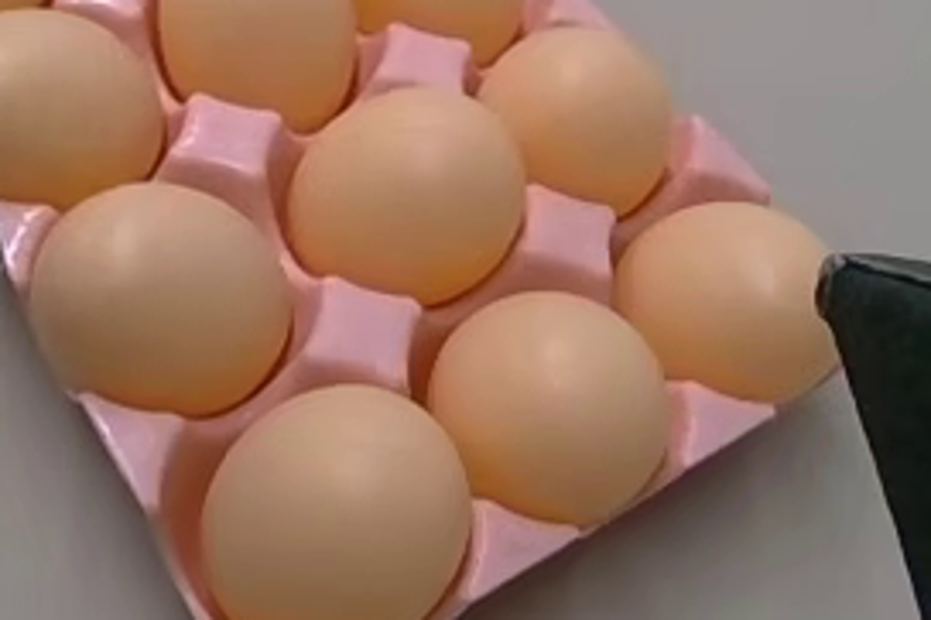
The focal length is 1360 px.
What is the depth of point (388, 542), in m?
0.198
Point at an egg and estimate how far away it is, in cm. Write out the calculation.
Location: (340, 505)
Opposite edges: (243, 435), (422, 614)
Apparent span = √((422 − 243)² + (614 − 435)²) = 253 px
True span ≈ 3.8 cm
Depth = focal length × true span ÷ apparent span = 1360 × 3.8 ÷ 253 = 20.4 cm
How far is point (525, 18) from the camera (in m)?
0.299
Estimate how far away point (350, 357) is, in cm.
22.6
